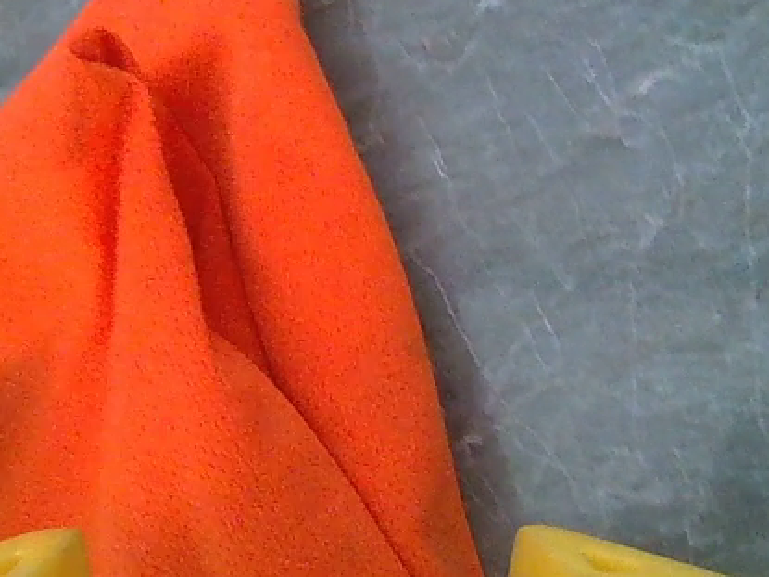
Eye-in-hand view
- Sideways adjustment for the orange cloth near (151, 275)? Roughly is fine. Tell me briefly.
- Something like 30 mm to the left.
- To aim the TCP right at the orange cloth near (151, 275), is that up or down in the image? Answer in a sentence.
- Shift up.
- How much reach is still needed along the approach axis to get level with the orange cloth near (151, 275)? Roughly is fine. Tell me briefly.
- 64 mm along the approach axis.
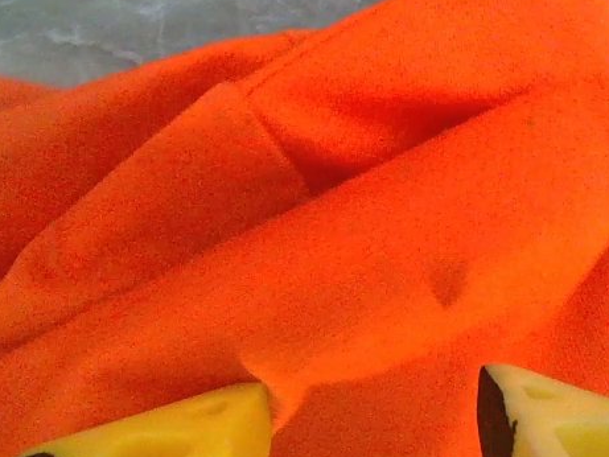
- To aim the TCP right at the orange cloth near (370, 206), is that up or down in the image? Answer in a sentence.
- Shift up.
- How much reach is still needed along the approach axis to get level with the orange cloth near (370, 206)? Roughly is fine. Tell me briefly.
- 29 mm along the approach axis.
